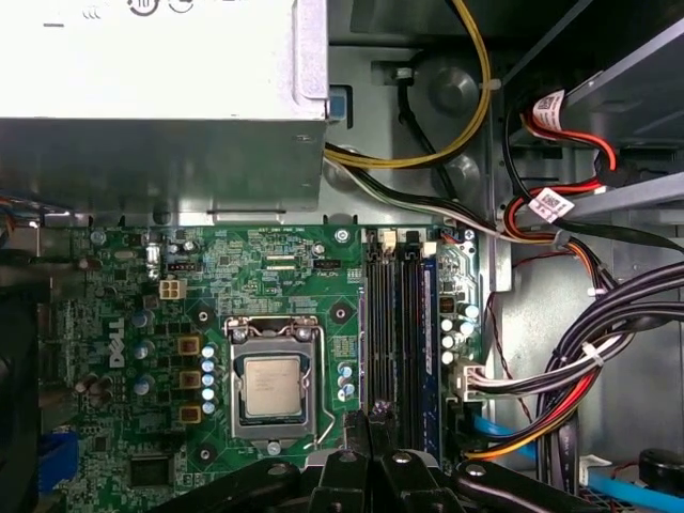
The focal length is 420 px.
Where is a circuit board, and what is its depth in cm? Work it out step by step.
Position in the image: (151, 341)
Edge pixels: (60, 370), (363, 367)
Size in the image = √((363 − 60)² + (370 − 367)²) = 303 px
Physical size ≈ 16.4 cm
Distance from the camera = focal length × physical size ÷ size in the image = 420 × 16.4 ÷ 303 = 22.7 cm
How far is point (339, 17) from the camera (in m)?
0.22
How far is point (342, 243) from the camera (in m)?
0.24
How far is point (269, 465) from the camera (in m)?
0.10
